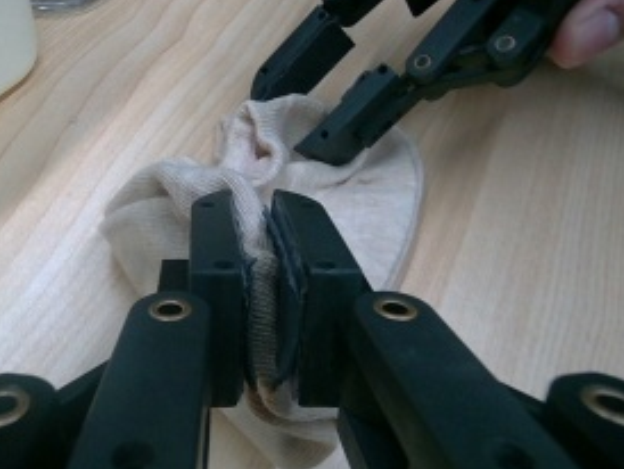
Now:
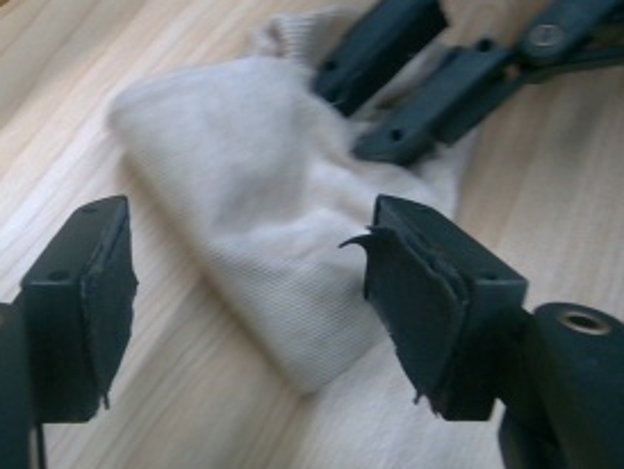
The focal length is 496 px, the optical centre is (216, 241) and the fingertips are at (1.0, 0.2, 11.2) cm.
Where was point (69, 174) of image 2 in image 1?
[81, 239]
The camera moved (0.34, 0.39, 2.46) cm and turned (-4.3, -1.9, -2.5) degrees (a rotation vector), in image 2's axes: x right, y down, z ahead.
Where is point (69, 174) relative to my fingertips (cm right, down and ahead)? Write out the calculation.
Same point in image 1: (81, 239)
Lens distortion: small
Corrected for the turn = (81, 239) rotated by (4.3, 1.9, 2.5) degrees = (99, 196)
Shift in x = 99 - 69 = 30 px
Pixels from centre = 99 - 216 = -117 px
Depth = (focal length · move right - pixels from centre · move ahead) / shift = (496 · 0.34 - (-117) · 2.46) / 30 = (168.64 - (-287.82)) / 30 = 456.46 / 30 = 15.2 cm
Right of the camera = (x - centre x) · depth / focal length = (69 - 216) · 15.2 / 496 = -4.5 cm
Down from the camera = (y - centre y) · depth / focal length = (174 - 241) · 15.2 / 496 = -2.1 cm
Offset = (right, down, depth) - fingertips = (-4.5, -2.1, 15.2) - (1.0, 0.2, 11.2) = (-5.5, -2.3, 4.0) cm
Would the fingertips close on that exact spot? no
